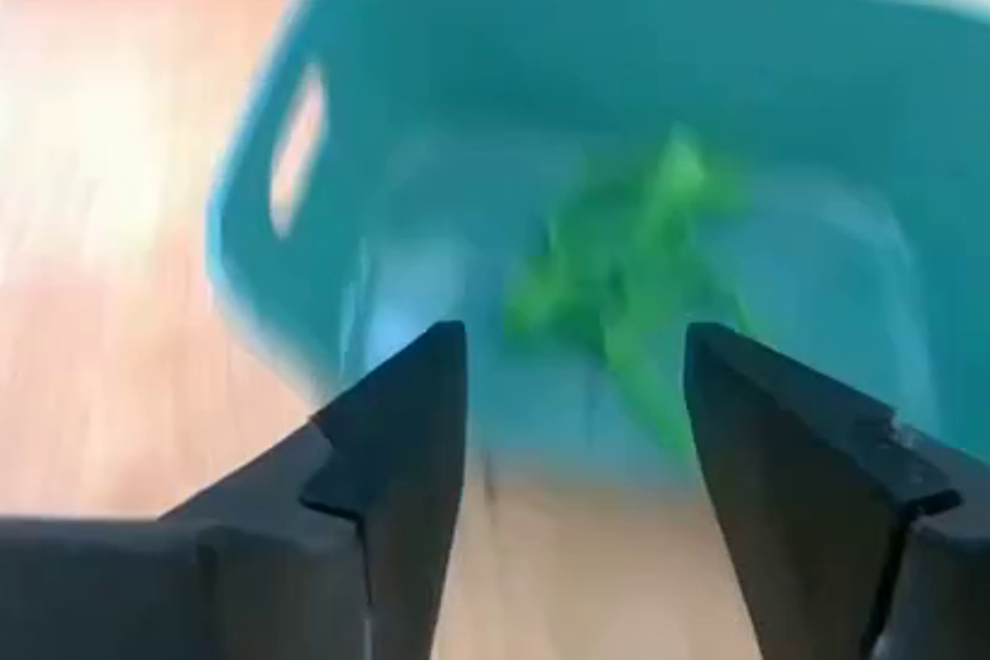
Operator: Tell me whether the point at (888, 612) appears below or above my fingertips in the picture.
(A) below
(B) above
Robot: A
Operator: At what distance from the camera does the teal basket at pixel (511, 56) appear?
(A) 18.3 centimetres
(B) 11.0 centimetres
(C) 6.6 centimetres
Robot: A
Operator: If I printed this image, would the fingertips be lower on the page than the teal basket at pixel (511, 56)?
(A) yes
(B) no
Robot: A
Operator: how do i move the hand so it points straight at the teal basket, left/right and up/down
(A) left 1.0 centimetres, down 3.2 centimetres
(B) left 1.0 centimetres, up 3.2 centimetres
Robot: B
